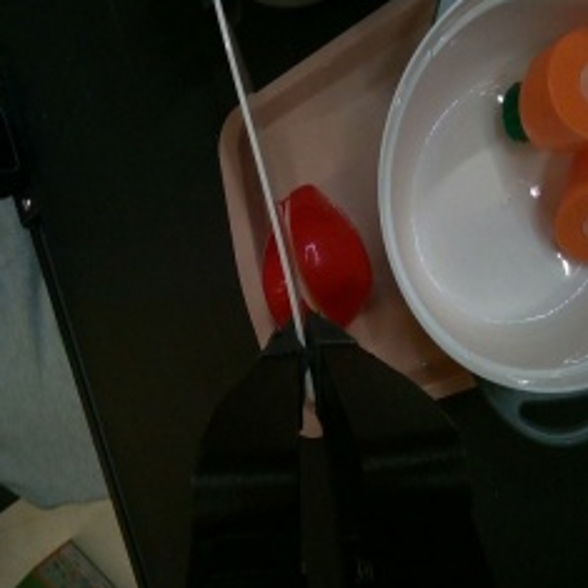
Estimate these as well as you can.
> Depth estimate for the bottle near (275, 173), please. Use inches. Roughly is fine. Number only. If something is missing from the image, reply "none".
none
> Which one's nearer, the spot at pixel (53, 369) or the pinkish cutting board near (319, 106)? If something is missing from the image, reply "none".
pinkish cutting board near (319, 106)
